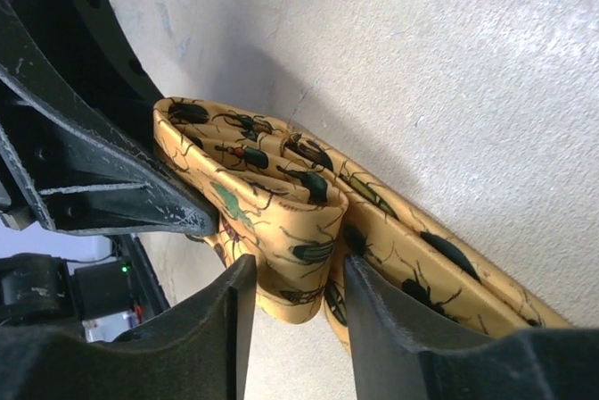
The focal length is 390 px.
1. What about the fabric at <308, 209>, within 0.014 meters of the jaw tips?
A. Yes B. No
B. No
